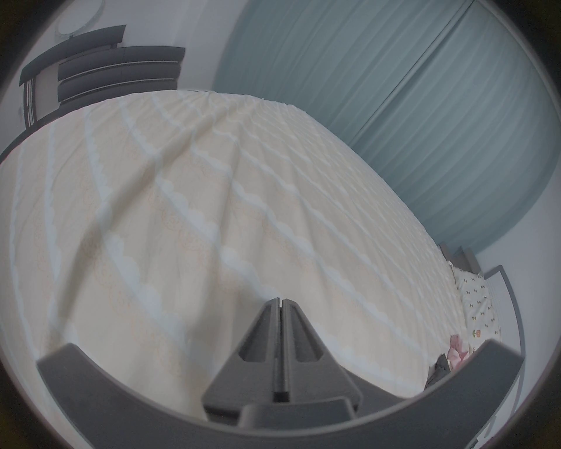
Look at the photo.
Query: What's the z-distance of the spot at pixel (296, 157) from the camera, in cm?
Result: 32.5 cm
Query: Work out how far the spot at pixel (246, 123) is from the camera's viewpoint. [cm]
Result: 31.9 cm
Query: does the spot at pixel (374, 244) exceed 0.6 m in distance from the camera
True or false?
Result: false
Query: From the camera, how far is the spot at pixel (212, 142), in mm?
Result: 214 mm
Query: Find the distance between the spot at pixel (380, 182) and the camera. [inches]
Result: 26.9 in
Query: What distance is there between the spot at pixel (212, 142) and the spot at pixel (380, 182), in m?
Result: 0.794 m
